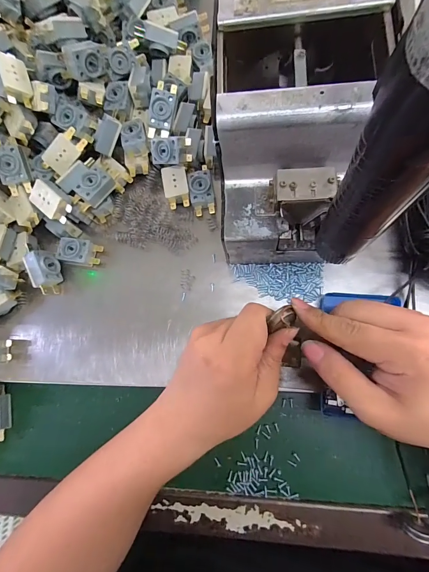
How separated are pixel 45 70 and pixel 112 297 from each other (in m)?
0.244

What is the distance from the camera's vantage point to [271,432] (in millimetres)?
308

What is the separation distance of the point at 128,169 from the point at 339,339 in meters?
0.286

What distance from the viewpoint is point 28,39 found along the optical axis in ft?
1.094

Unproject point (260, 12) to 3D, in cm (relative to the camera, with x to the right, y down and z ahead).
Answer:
(3.2, -19.1, 21.2)

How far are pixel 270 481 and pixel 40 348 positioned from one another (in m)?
0.279

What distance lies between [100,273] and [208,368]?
0.206m

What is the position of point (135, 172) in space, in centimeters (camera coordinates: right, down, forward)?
(-9.0, -13.0, 34.6)

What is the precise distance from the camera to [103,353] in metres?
0.324

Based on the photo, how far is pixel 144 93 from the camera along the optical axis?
0.339 m

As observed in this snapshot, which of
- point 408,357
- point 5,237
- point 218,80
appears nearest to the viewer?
point 408,357

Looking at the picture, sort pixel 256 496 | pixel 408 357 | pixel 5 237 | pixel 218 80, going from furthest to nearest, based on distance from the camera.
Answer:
pixel 5 237
pixel 256 496
pixel 218 80
pixel 408 357

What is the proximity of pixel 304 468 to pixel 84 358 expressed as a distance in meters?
0.253

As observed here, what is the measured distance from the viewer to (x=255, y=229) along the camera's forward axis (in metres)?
0.247

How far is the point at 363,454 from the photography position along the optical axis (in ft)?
0.964

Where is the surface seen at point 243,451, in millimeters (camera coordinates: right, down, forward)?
(29, 168, 308)

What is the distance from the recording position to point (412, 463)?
0.267 m

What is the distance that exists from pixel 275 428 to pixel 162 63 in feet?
1.423

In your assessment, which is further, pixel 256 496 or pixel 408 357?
pixel 256 496

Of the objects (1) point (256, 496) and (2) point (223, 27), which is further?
(1) point (256, 496)

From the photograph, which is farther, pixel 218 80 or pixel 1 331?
pixel 1 331

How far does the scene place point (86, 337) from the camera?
1.092 feet

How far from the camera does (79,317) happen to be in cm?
33.8
